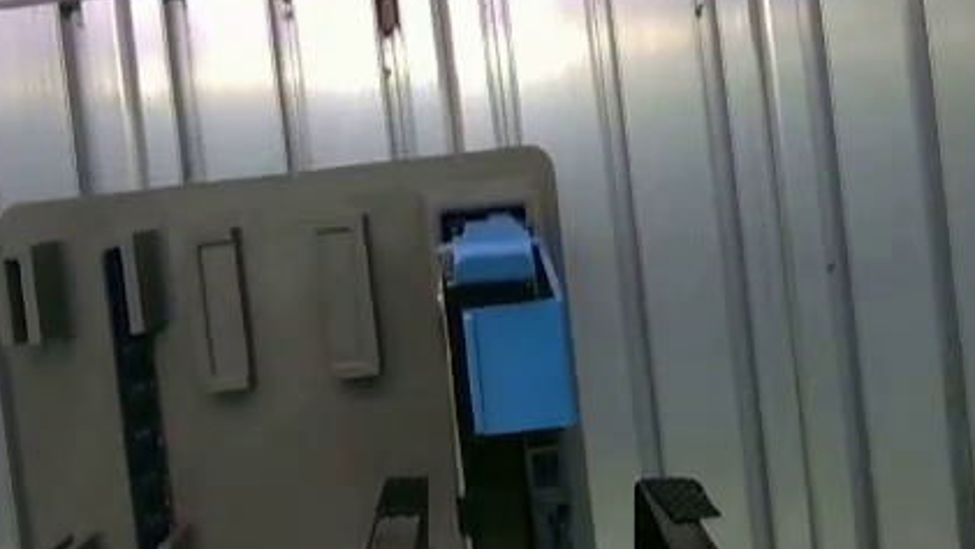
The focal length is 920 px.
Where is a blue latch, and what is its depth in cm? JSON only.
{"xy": [501, 279], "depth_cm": 18.6}
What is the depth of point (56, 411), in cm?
34.0
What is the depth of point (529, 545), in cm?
19.3
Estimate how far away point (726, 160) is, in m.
0.35
